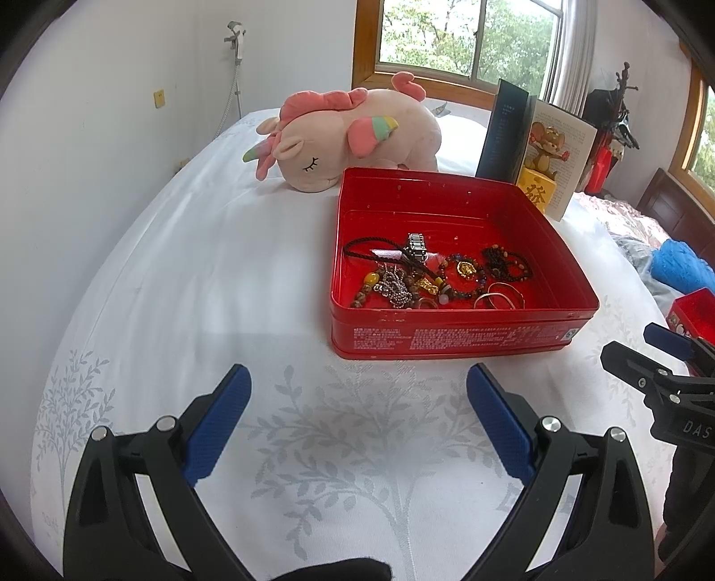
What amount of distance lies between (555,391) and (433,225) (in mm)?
260

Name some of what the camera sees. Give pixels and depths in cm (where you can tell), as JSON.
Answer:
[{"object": "silver chain", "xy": [396, 286]}, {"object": "metal watch", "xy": [416, 247], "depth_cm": 28.8}, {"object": "pink unicorn plush", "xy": [349, 133], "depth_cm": 33.0}, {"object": "red tin box", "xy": [452, 339], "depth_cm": 20.2}, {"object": "black cord necklace", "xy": [370, 246]}]

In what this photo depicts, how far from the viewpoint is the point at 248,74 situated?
114.1 centimetres

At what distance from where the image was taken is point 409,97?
0.359 meters

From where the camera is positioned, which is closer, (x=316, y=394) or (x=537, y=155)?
(x=316, y=394)

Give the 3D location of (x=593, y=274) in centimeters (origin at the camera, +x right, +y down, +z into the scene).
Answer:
(37.0, -3.2, 31.5)

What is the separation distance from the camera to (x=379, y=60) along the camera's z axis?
1.286 m

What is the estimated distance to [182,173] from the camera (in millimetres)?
498

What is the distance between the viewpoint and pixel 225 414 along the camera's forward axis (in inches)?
3.32

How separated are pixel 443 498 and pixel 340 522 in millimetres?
74

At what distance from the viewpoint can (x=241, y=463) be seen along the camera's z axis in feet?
0.532

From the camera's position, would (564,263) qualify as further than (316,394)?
Yes

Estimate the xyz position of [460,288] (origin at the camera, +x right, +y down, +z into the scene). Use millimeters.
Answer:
(109, -7, 284)

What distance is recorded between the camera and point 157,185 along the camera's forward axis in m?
1.036

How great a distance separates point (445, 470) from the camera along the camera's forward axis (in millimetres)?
164

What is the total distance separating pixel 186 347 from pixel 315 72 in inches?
68.00

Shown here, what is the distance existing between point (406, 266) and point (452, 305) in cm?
6.5
